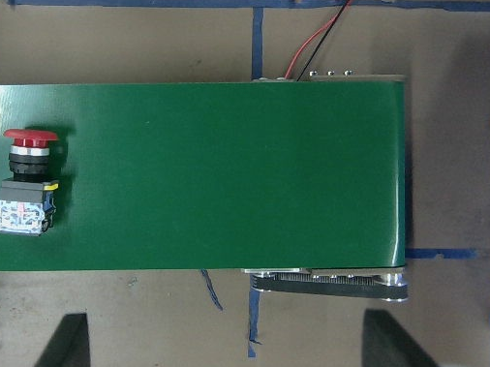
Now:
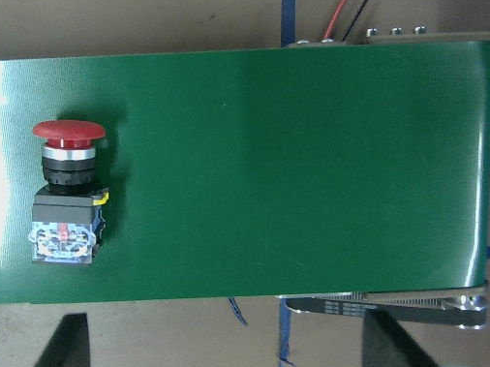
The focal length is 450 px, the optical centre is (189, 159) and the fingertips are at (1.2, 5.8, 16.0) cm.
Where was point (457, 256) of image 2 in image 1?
[380, 242]
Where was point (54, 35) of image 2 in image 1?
[75, 70]
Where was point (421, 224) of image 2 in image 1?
[350, 216]
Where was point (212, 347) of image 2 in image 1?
[193, 328]
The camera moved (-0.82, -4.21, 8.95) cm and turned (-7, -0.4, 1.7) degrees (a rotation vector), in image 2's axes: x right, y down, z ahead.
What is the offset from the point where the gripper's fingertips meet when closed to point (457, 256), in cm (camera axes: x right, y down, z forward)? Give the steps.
Same point in image 1: (380, 242)
Lens distortion: small
With the camera's turn undone = (380, 242) rotated by (7, 0.4, -1.7) degrees = (383, 181)
Parallax in y = 181 - 256 = -75 px
Pixels from centre = 181 - 159 = 22 px
Depth = (focal length · move down - pixels from centre · move ahead) / parallax = (450 · (-4.21) - 22 · 8.95) / (-75) = (-1894.5 - 196.9) / (-75) = -2091.4 / (-75) = 27.9 cm
Right of the camera = (x - centre x) · depth / focal length = (457 - 189) · 27.9 / 450 = 16.6 cm
Down from the camera = (y - centre y) · depth / focal length = (256 - 159) · 27.9 / 450 = 6.0 cm
Offset = (right, down, depth) - fingertips = (16.6, 6.0, 27.9) - (1.2, 5.8, 16.0) = (15.4, 0.2, 11.9) cm
Between the fingers? no
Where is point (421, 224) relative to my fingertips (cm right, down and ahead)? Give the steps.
Same point in image 1: (350, 216)
Lens distortion: small
With the camera's turn undone = (350, 216) rotated by (7, 0.4, -1.7) degrees = (353, 156)
Parallax in x = 353 - 421 = -68 px
Pixels from centre = 353 - 189 = 164 px
Depth = (focal length · move right - pixels from centre · move ahead) / parallax = (450 · (-0.82) - 164 · 8.95) / (-68) = (-369 - 1467.8) / (-68) = -1836.8 / (-68) = 27.0 cm
Right of the camera = (x - centre x) · depth / focal length = (421 - 189) · 27.0 / 450 = 13.9 cm
Down from the camera = (y - centre y) · depth / focal length = (224 - 159) · 27.0 / 450 = 3.9 cm
Offset = (right, down, depth) - fingertips = (13.9, 3.9, 27.0) - (1.2, 5.8, 16.0) = (12.7, -1.9, 11.0) cm
Between the fingers? no
